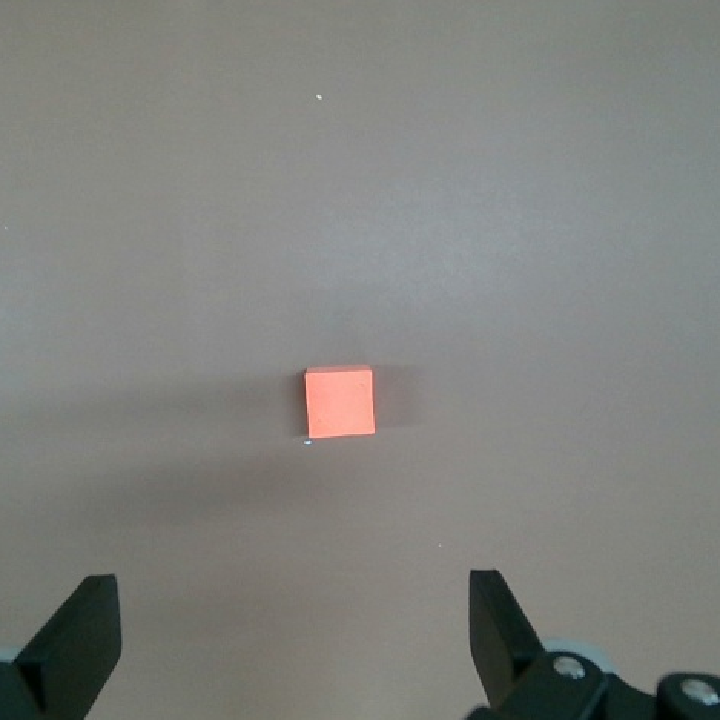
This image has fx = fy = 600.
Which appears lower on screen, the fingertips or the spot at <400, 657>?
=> The spot at <400, 657>
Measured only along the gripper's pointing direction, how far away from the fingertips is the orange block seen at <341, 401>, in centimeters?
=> 38.9 cm
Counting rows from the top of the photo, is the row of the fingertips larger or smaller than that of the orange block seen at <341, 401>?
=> Larger
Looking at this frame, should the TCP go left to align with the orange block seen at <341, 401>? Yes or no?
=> No
